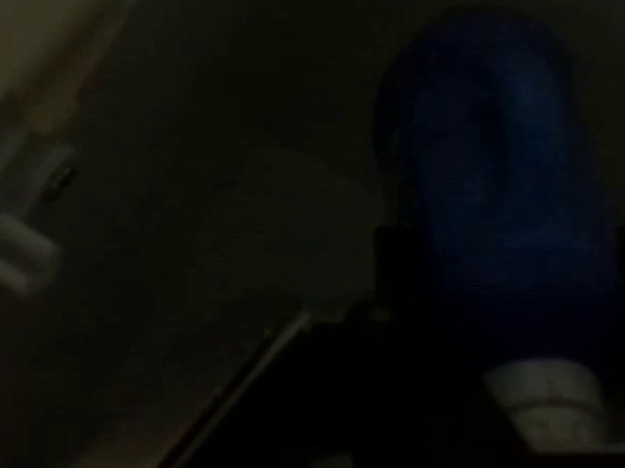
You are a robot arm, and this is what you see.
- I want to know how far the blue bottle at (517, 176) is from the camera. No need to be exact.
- 6 in
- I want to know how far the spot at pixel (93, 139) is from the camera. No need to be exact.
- 6 in
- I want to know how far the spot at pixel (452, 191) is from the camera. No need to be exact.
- 6 in
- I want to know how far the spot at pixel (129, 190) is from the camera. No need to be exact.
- 8 in
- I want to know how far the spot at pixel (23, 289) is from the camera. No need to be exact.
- 5 in
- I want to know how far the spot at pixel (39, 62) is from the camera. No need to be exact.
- 5 in
